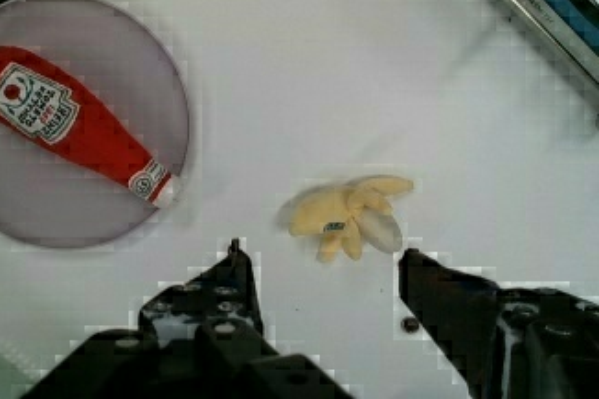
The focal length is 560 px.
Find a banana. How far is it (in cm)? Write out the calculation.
Location: (351, 216)
Opposite edges: (342, 183), (358, 258)
Span in pixels = sqrt((358 - 342)**2 + (258 - 183)**2) = 77 px
True span ~ 7.8 cm
Distance from the camera = focal length * true span / span in pixels = 560 * 7.8 / 77 = 56.7 cm
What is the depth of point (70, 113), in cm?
51.0
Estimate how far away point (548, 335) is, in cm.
11.7
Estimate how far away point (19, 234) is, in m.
0.555
